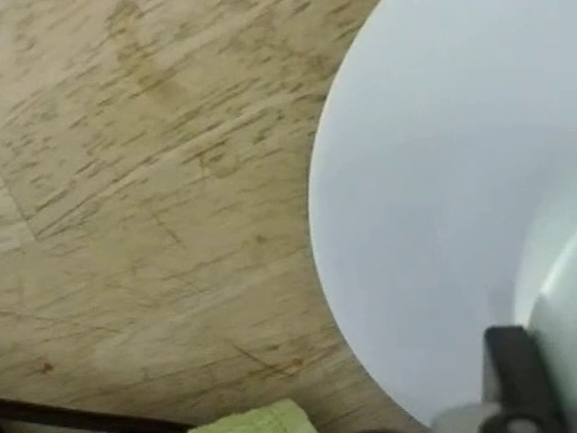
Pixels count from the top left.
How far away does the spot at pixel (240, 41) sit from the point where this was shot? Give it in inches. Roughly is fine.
Around 10 in.
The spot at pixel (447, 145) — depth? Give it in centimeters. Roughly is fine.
It's about 24 cm away.
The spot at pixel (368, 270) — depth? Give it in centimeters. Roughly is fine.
25 cm from the camera.
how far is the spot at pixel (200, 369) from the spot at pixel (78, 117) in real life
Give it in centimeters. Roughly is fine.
It comes to 8 cm.
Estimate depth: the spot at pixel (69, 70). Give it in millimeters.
I'd say 258 mm.
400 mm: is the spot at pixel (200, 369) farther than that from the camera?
No
